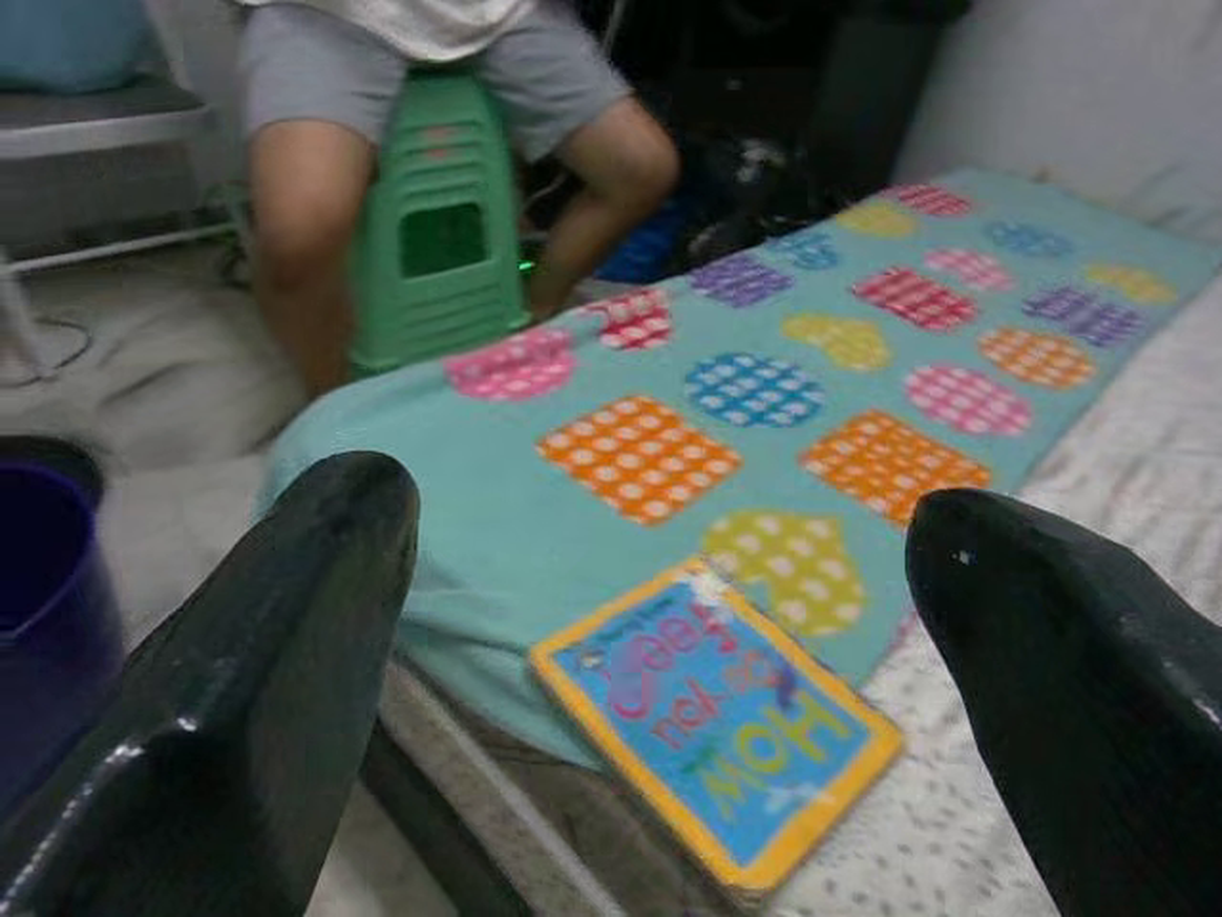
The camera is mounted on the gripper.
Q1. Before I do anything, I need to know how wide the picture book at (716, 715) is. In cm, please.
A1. 18.4 centimeters

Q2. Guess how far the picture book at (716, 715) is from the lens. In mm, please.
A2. 469 millimeters

